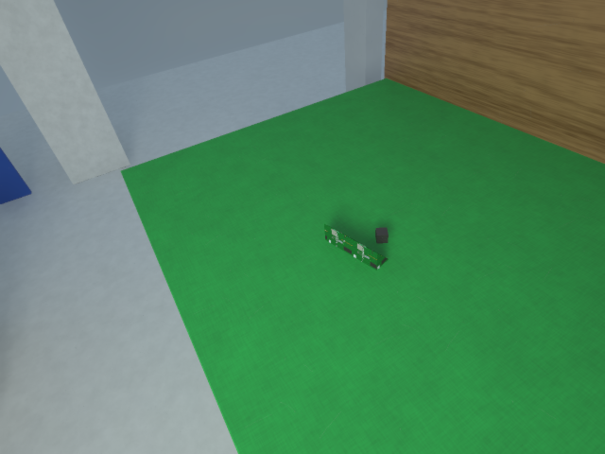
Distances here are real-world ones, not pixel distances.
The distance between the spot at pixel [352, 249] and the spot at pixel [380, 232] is 6.8 cm.
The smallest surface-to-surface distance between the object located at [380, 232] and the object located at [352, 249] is 1.9 cm.
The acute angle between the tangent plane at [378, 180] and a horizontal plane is 0°.
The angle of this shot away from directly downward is 49°.
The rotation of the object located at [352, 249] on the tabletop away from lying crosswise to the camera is 45°.
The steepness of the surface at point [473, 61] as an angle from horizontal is 90°.
